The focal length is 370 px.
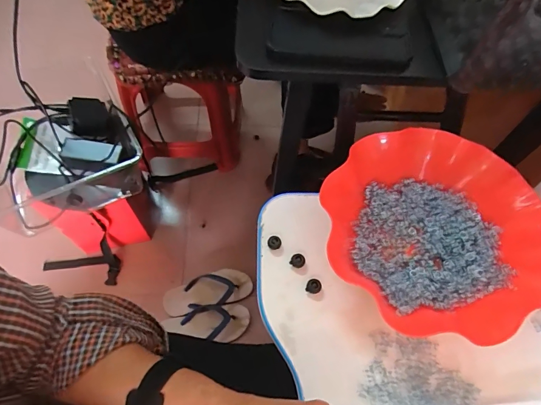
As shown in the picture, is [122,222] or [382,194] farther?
[122,222]

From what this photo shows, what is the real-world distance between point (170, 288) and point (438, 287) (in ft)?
2.614

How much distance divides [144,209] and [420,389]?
1.010 meters

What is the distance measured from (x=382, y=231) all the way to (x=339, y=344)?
0.443 ft

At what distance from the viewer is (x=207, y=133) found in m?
1.279

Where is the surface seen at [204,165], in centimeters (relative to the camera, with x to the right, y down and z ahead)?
(-21.6, -11.9, 120.7)

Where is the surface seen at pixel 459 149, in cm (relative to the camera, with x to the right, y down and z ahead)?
(21.5, -6.0, 43.5)

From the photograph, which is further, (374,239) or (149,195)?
(149,195)

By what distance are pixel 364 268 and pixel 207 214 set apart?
0.827 meters

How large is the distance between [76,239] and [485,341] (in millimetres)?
978

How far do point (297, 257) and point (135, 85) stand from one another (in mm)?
669

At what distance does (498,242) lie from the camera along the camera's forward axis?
16.25 inches

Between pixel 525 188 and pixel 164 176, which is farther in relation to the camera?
pixel 164 176

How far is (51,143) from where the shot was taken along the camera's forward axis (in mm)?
829

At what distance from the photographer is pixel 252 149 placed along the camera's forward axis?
124.9 centimetres

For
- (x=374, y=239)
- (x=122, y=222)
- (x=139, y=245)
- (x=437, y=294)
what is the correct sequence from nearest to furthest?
(x=437, y=294), (x=374, y=239), (x=122, y=222), (x=139, y=245)

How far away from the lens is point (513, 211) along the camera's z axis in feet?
1.344

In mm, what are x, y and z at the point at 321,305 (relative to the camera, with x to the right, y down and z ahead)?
(54, 110, 400)

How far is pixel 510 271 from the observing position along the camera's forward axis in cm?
39.1

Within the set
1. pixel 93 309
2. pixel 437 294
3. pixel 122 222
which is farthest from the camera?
pixel 122 222

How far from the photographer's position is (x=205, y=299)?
1007 mm

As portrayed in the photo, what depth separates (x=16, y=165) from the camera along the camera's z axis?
785 millimetres

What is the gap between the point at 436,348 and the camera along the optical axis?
0.385 metres
